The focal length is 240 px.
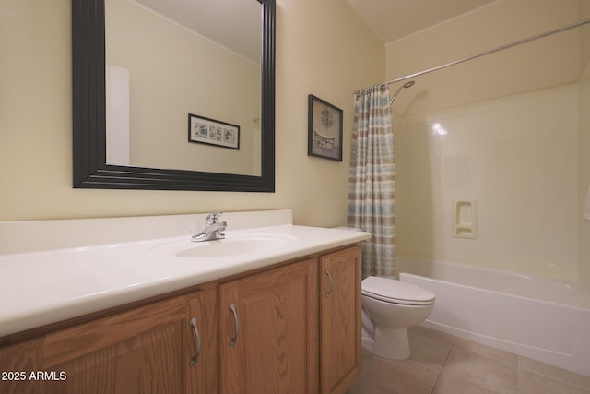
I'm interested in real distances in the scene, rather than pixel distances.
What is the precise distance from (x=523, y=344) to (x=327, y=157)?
67.1 inches

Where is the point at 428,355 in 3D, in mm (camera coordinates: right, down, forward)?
(830, 988, 1498)

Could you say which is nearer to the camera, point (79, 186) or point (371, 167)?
point (79, 186)

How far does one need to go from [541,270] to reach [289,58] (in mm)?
2443

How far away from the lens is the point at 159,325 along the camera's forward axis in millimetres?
512

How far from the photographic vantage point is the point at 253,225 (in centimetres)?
127

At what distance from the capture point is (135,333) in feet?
1.57

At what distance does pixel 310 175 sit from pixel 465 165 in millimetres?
1546

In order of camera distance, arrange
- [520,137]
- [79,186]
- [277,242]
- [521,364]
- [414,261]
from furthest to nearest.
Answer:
[414,261], [520,137], [521,364], [277,242], [79,186]

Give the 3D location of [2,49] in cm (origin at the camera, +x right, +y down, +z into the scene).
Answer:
(-84, -42, 69)

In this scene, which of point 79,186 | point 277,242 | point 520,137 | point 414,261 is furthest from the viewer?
point 414,261

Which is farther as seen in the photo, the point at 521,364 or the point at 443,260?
the point at 443,260

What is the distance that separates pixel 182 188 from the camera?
41.0 inches

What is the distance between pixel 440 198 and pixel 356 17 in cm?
186

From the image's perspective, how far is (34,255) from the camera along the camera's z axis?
69 centimetres

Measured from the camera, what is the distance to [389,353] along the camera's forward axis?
1.49 metres

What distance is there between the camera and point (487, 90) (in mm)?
2111

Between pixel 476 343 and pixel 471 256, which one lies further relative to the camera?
pixel 471 256

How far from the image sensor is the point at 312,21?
5.61 ft

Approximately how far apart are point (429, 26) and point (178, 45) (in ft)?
8.06

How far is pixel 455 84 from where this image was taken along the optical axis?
2.26m

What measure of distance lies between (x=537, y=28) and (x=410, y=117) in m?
1.07

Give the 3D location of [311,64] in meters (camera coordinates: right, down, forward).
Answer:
(0.11, -0.94, 1.71)
